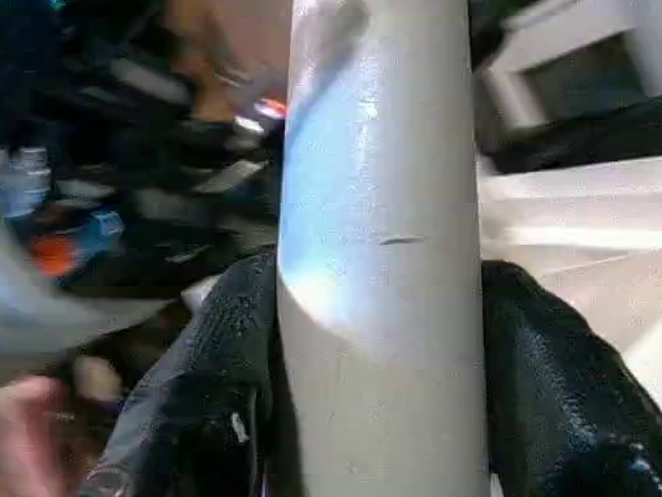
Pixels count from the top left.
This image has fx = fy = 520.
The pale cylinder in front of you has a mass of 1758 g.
How far back from the lens is pixel [185, 463] (centimeters)?
Answer:
6.1
What distance separates the long white tubular plastic leg seen at [376, 193] from pixel [321, 81] (centimeters)?
Answer:
2.6
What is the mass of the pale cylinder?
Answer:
1758 g
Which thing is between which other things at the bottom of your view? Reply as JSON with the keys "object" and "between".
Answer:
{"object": "white tube", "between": "two black gripper fingers"}
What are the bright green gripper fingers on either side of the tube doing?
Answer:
They're black, not green, and appear to hold the tube.
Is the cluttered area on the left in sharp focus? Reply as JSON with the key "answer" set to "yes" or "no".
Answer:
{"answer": "no"}
Judging by depth only, is the long white tubular plastic leg seen at [376, 193] nearer to the viewer than pixel [558, 453]?
Answer:
no
